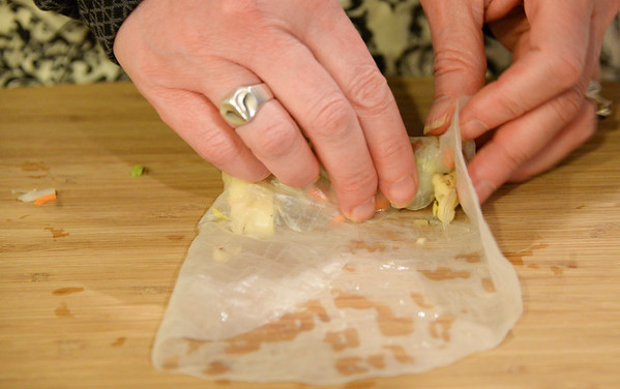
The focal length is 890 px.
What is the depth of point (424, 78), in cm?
57.8
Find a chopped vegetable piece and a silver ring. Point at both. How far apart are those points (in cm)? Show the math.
Chopped vegetable piece: at (35, 195), depth ~ 47.7 cm
Silver ring: at (244, 103), depth ~ 39.8 cm
Difference in the image plane ~ 12.4 cm
Depth difference = 47.7 - 39.8 = 7.9 cm
Straight-line distance = sqrt(difference in the image plane**2 + depth difference**2) = sqrt(12.4**2 + 7.9**2) = 14.7 cm
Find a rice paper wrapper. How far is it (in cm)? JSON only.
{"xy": [335, 288], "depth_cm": 40.8}
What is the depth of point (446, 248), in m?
0.43
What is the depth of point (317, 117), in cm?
39.9
